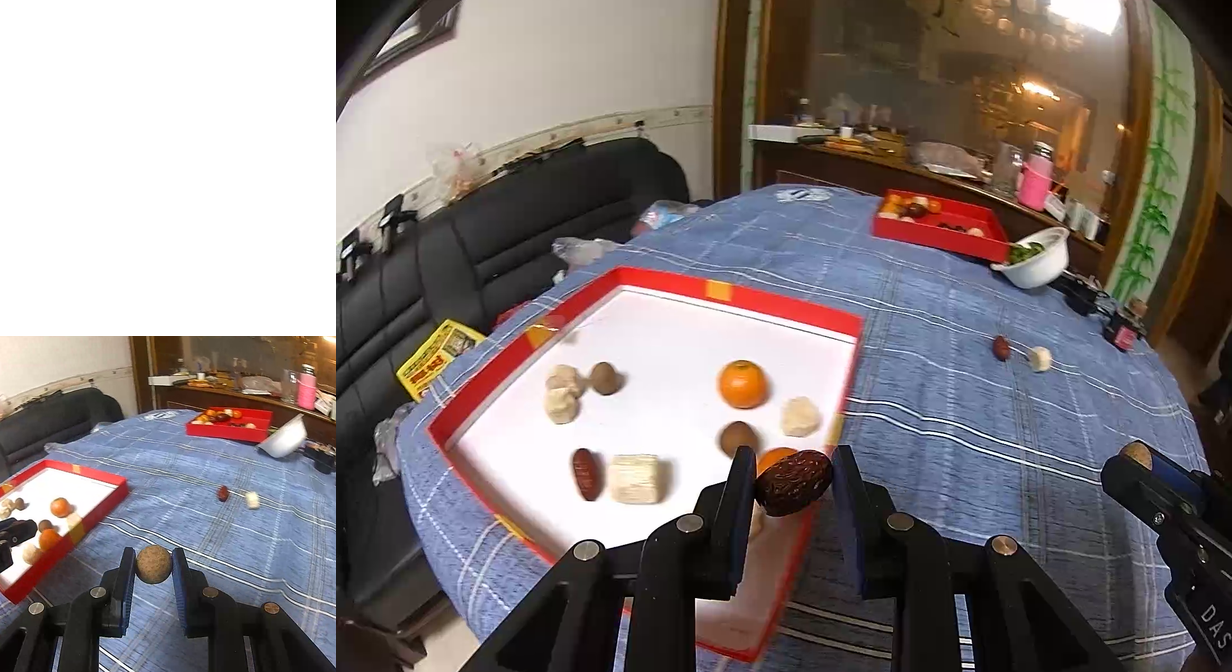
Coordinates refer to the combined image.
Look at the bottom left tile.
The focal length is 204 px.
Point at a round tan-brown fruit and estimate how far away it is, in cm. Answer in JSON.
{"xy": [153, 564], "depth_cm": 10.5}
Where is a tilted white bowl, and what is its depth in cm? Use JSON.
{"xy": [285, 438], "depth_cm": 34.8}
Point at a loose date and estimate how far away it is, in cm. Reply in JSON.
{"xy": [222, 493], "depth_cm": 31.0}
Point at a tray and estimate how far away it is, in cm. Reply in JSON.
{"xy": [102, 482], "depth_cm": 37.7}
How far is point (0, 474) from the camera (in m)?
0.985
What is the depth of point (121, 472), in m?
0.413
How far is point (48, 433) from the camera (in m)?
1.142
